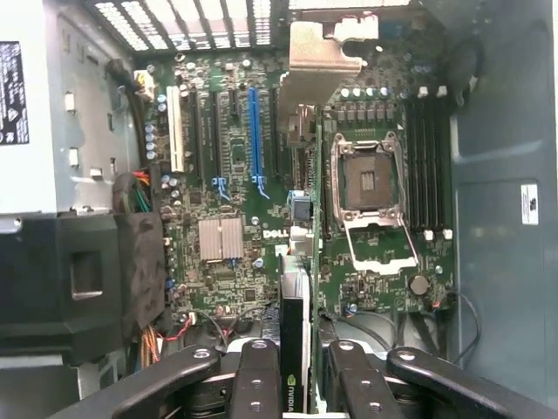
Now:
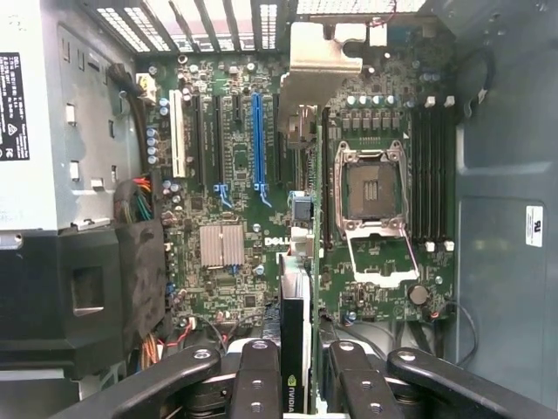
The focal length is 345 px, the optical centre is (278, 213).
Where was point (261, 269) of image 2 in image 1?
[260, 262]
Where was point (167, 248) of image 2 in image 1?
[167, 242]
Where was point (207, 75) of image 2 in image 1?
[204, 72]
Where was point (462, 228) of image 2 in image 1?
[460, 216]
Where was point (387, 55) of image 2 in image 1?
[379, 48]
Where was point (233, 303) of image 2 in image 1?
[233, 297]
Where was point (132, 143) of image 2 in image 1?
[131, 138]
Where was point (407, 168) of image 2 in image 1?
[403, 159]
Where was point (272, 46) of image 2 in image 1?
[266, 42]
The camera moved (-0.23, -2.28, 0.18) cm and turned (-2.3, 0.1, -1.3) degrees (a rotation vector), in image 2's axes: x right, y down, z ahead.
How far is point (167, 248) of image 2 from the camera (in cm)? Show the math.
Match in image 1: (167, 242)
Lens distortion: small
Corrected for the turn = (167, 242) rotated by (2.3, -0.1, 1.3) degrees = (166, 226)
Shift in y = 226 - 248 = -22 px
Pixels from centre = 226 - 213 = 13 px
Depth = (focal length × move down - pixels from centre × move ahead) / shift = (345 × (-2.28) - 13 × 0.18) / (-22) = (-786.6 - 2.34) / (-22) = -788.94 / (-22) = 35.9 cm
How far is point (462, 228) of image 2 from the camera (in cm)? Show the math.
Match in image 1: (460, 216)
Lens distortion: small
Corrected for the turn = (460, 216) rotated by (2.3, -0.1, 1.3) degrees = (459, 206)
Shift in y = 206 - 228 = -22 px
Pixels from centre = 206 - 213 = -7 px
Depth = (focal length × move down - pixels from centre × move ahead) / shift = (345 × (-2.28) - (-7) × 0.18) / (-22) = (-786.6 - (-1.26)) / (-22) = -785.34 / (-22) = 35.7 cm
